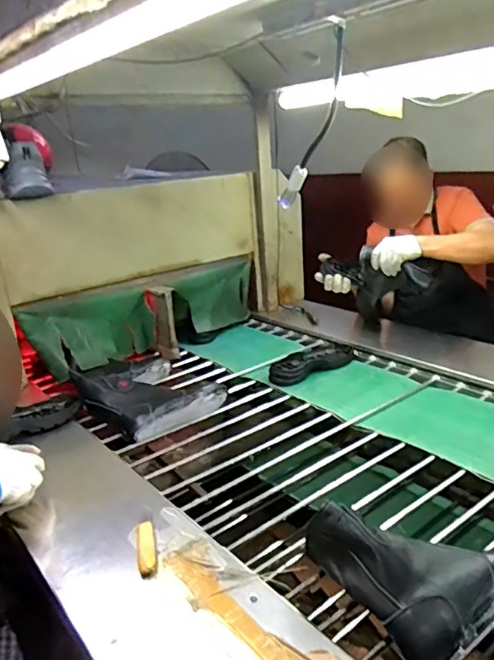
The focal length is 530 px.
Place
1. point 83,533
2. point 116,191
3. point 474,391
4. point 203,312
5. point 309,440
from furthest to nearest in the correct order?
point 203,312, point 116,191, point 474,391, point 309,440, point 83,533

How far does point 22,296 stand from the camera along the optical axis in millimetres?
1454

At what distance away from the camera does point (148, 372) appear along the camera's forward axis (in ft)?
4.856

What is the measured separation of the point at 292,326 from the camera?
1845 mm

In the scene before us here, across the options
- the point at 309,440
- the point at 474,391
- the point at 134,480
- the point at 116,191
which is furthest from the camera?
the point at 116,191

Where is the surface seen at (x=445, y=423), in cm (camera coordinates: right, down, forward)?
(45.3, 21.4, 120.0)

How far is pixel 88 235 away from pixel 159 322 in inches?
12.88

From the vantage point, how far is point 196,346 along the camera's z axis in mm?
1770

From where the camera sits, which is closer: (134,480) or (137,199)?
(134,480)

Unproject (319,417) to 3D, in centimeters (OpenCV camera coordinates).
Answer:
(17.8, 21.3, 127.9)

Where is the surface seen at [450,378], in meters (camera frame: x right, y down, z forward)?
(0.538, 0.130, 1.394)

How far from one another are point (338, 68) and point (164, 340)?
0.877 meters

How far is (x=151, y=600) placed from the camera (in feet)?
2.382

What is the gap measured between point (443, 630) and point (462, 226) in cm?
138.8

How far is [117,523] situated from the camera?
0.891 m

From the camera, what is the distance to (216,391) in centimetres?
131.6

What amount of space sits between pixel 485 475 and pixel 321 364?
0.583 metres

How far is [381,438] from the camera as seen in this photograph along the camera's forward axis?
1.158 m

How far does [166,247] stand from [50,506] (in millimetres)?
956

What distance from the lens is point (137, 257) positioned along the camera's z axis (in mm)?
1679

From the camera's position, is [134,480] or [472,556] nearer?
[472,556]

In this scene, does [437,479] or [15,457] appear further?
[437,479]

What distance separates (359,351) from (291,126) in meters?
0.774
